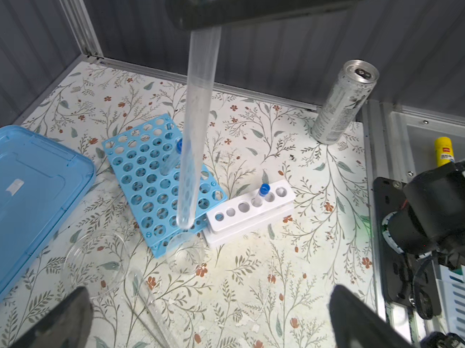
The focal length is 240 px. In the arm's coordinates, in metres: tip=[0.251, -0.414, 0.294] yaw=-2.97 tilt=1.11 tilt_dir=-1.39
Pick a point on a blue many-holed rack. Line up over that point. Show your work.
Blue many-holed rack: at (140, 155)
Where the gripper would land: (211, 340)
Offset right in the image ≈ -0.114 m
Offset up in the image ≈ 0.236 m
Image right, in the arm's axes = (cos(yaw), sin(yaw)) = (cos(-2.97), sin(-2.97)) = (-0.985, -0.171)
Image up, in the arm's axes = (-sin(yaw), cos(yaw)) = (0.171, -0.985)
Move = offset right · image right + offset up · image up = -0.114 · (-0.985, -0.171) + 0.236 · (0.171, -0.985) = (0.153, -0.213) m
Target = tip + move = (0.251, -0.414) + (0.153, -0.213) = (0.404, -0.627) m
Length of the move = √(0.153² + (-0.213)²) = 0.262 m
Lined up already (within 0.02 m)? 0.262 ≥ 0.02, so no
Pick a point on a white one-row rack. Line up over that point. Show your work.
White one-row rack: at (248, 208)
Where the gripper would land: (211, 340)
Offset right in the image ≈ 0.060 m
Offset up in the image ≈ 0.152 m
Image right, in the arm's axes = (cos(yaw), sin(yaw)) = (cos(-2.97), sin(-2.97)) = (-0.985, -0.171)
Image up, in the arm's axes = (-sin(yaw), cos(yaw)) = (0.171, -0.985)
Move = offset right · image right + offset up · image up = 0.060 · (-0.985, -0.171) + 0.152 · (0.171, -0.985) = (-0.033, -0.160) m
Target = tip + move = (0.251, -0.414) + (-0.033, -0.160) = (0.218, -0.574) m
Length of the move = √((-0.033)² + (-0.160)²) = 0.163 m
Lined up already (within 0.02 m)? 0.163 ≥ 0.02, so no
